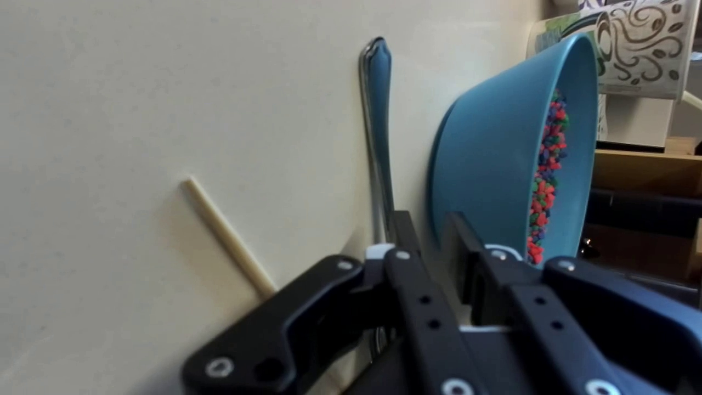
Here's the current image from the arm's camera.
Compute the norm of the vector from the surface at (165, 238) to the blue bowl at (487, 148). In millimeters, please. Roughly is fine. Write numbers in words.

One hundred fifty-one millimetres

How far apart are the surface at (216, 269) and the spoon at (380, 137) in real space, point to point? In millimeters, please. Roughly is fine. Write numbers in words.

Ninety-seven millimetres

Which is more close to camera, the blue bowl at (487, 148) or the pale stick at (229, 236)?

The pale stick

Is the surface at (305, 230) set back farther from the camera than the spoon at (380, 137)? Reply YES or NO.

NO

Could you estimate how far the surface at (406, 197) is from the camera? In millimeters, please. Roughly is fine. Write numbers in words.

Two hundred twenty millimetres

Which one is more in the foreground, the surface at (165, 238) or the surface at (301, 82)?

The surface at (165, 238)

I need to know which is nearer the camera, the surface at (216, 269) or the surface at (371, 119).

The surface at (216, 269)

